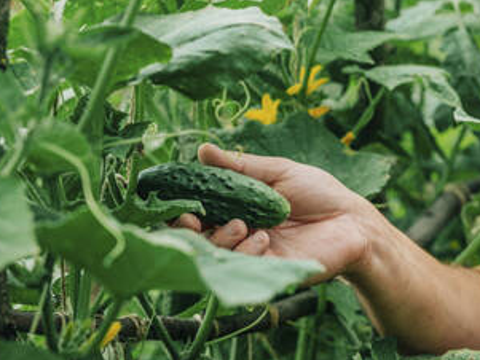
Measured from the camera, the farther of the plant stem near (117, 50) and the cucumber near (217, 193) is the cucumber.
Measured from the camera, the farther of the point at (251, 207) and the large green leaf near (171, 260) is the point at (251, 207).
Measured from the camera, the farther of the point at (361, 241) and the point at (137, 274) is the point at (361, 241).
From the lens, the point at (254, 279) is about 0.718 metres away.
